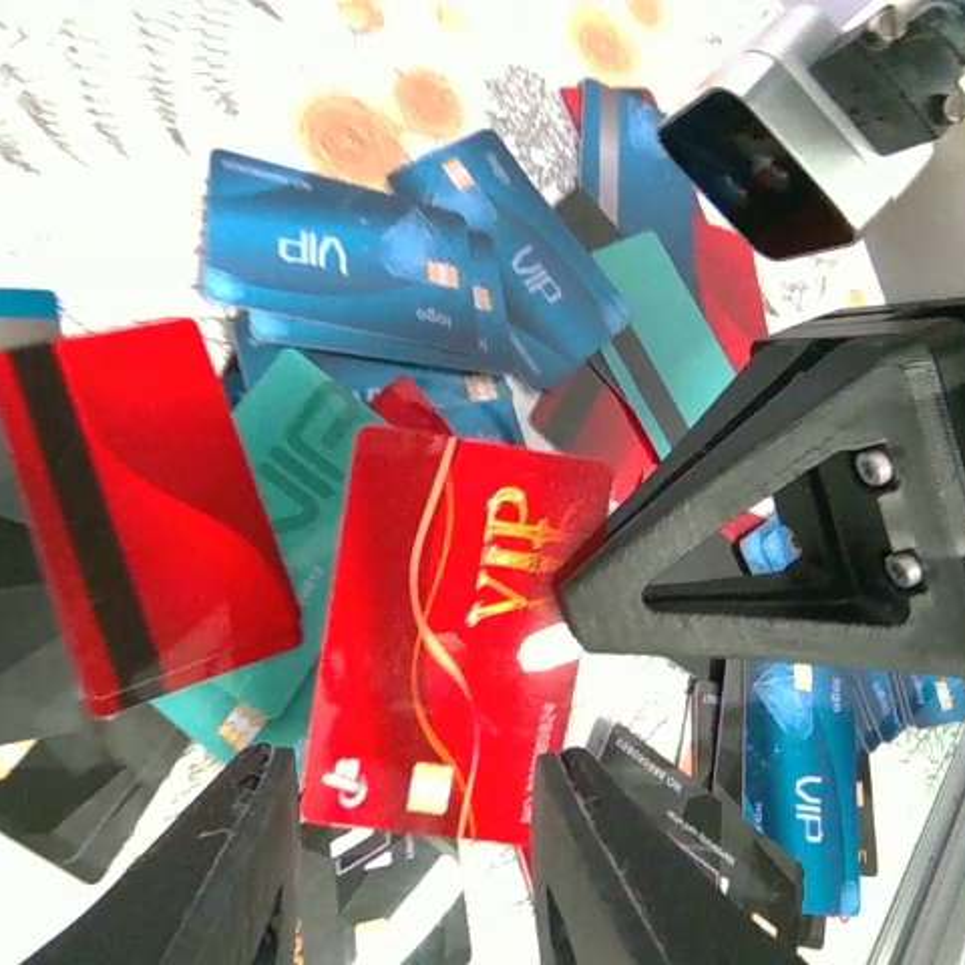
Would the camera flash's light be stronger by the time it reached the red VIP card at (451, 648) than at the blue card at (467, 397)? Answer: yes
To focus on the red VIP card at (451, 648) instead of the blue card at (467, 397), should a photographer set the lens farther or nearer? Answer: nearer
